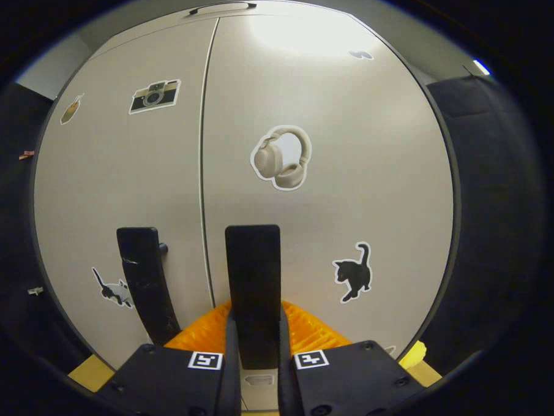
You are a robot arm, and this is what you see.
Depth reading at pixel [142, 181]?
13.1 centimeters
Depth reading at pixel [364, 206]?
16.8 centimeters
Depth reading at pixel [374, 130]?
16.8 centimeters
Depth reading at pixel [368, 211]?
16.9 centimeters
